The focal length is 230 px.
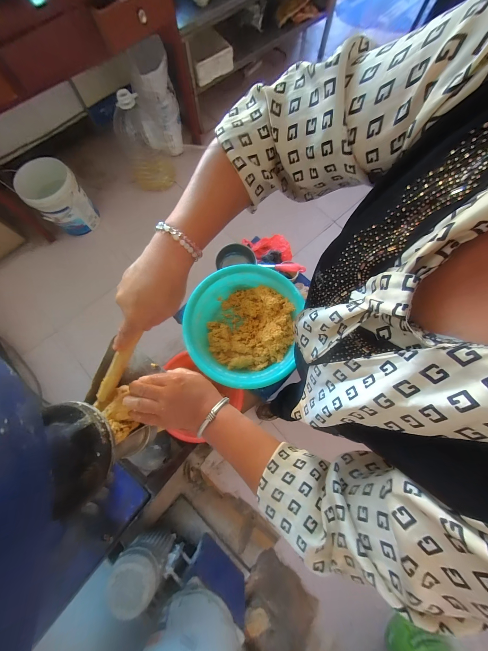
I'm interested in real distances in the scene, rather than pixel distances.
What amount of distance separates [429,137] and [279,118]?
0.150 metres

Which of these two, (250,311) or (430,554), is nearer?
(430,554)

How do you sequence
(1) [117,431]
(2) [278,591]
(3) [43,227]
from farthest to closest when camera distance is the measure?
(3) [43,227]
(2) [278,591]
(1) [117,431]

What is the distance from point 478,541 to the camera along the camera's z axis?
0.453ft

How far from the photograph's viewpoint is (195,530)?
1236 millimetres

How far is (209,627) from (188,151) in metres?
2.753

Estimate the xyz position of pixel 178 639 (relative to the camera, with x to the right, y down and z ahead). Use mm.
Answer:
(-191, 915, 685)

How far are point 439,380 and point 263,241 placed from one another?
980 millimetres

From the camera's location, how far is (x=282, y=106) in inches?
9.84

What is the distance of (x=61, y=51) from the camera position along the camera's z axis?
1069 mm

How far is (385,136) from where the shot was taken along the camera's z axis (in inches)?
7.93

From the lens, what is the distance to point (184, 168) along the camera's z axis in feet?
6.528

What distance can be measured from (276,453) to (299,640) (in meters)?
1.671

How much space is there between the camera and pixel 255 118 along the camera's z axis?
263 mm

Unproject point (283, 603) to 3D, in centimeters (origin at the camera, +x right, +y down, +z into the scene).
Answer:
(20.8, 145.5, 122.7)

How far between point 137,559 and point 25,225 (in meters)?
2.130

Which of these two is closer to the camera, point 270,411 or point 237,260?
point 237,260

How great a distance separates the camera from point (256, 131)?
26.2 cm

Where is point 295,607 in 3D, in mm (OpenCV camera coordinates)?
(269, 1475, 1226)

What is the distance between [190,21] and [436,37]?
192.4 cm

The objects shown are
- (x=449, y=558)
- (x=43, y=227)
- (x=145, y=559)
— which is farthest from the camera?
(x=43, y=227)

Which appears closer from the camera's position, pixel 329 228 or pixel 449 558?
pixel 449 558

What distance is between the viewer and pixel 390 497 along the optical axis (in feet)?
0.626
